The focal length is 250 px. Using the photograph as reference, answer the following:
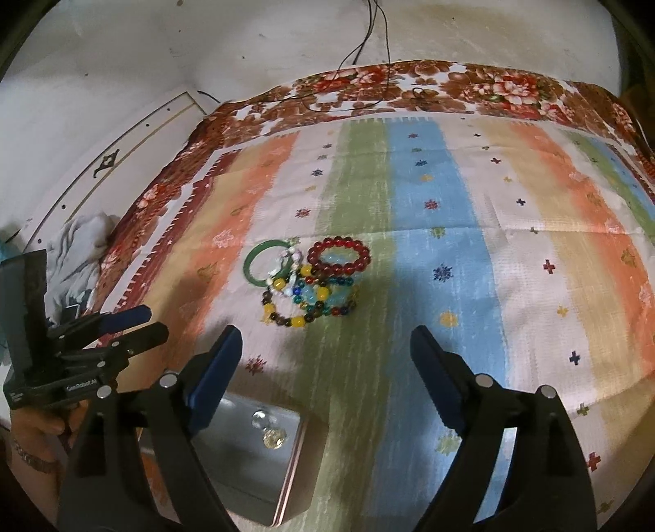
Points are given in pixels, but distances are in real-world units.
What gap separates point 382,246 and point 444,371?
0.770 feet

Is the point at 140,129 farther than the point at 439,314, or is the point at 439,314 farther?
the point at 140,129

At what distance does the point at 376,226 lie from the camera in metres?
0.327

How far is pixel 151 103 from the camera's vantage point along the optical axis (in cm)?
73.2

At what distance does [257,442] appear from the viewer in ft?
0.608

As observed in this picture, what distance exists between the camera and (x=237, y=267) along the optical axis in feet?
1.127

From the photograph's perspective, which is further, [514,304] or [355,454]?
[514,304]

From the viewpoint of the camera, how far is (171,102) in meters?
0.821

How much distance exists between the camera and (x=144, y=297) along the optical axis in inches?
14.16

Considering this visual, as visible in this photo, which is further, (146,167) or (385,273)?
(146,167)

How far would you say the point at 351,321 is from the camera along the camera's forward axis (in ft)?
0.830

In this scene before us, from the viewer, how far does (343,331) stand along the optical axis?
0.248 m

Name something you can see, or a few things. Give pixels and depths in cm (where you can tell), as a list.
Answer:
- striped cloth [425, 228]: 30.1 cm
- silver metal tin [249, 446]: 18.4 cm
- red bead bracelet [339, 257]
- green bangle [260, 264]

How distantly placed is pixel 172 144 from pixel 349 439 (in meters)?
1.168

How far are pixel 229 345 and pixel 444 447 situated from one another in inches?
7.21

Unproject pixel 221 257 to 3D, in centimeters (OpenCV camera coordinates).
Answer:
(-16.5, -1.1, 36.7)

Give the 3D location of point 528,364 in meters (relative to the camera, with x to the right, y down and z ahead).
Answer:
(0.187, 0.093, 0.163)

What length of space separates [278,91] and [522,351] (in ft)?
3.726
